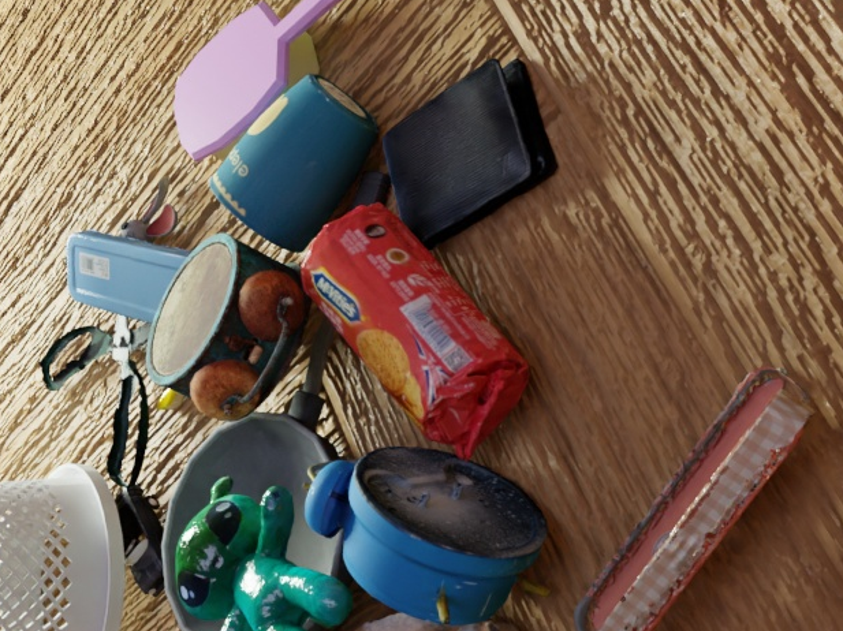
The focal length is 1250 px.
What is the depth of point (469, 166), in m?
0.80
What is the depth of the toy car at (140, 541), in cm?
100.2
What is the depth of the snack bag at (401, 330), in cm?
78.2
